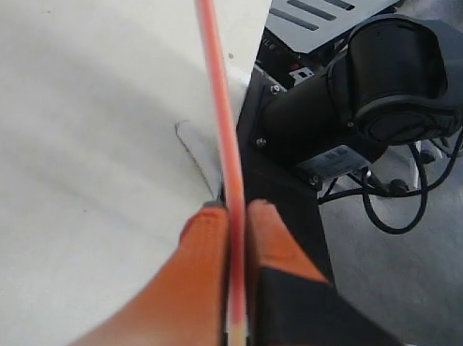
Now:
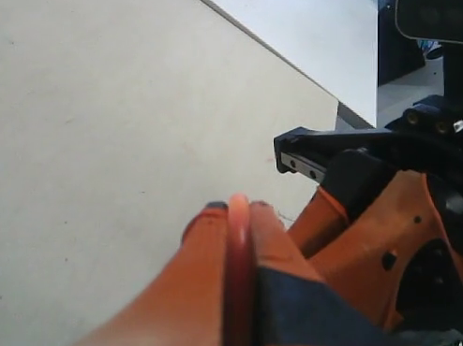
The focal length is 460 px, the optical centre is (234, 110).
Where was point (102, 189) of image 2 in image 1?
[2, 3]
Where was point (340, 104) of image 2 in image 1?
out of view
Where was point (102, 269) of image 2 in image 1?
[2, 86]
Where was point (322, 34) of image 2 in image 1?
out of view
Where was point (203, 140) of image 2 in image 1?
out of view
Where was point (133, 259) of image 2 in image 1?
[40, 79]
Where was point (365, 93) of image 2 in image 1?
out of view
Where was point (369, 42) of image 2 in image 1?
out of view
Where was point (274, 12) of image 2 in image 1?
out of view
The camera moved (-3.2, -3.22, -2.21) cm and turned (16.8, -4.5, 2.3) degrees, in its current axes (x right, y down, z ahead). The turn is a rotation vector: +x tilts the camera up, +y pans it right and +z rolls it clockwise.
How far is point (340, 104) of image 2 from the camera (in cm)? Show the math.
Match in image 1: out of view, so can't triangulate
Depth ≈ 72.3 cm
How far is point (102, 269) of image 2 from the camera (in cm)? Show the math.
Match in image 1: (2, 86)
Lens distortion: small
With the camera's turn undone = (2, 86) rotated by (-16.8, 4.5, -2.3) degrees = (42, 230)
Disparity in x = 42 - 102 = -60 px
Pixels from centre = 42 - 234 = -192 px
Depth = (focal length · move right - pixels from centre · move ahead) / disparity = (460 · (-3.2) - (-192) · (-2.21)) / (-60) = (-1472 - 424.32) / (-60) = -1896.32 / (-60) = 31.6 cm
